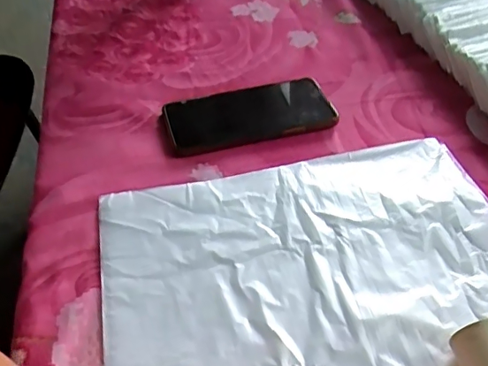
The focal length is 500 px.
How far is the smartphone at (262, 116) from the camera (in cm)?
49.9
